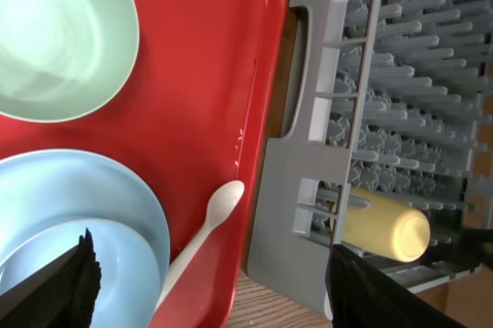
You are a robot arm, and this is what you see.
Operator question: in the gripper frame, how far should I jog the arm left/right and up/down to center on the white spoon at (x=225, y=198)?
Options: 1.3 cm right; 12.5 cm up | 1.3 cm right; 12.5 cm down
1.3 cm right; 12.5 cm down
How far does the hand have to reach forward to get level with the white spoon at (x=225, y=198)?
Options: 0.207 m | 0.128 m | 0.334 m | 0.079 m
0.207 m
